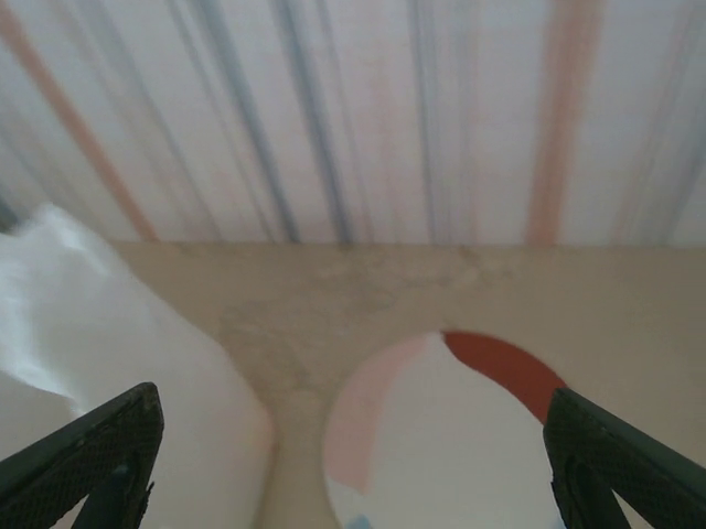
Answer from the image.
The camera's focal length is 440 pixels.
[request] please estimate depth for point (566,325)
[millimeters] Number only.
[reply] 480
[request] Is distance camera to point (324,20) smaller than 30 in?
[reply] yes
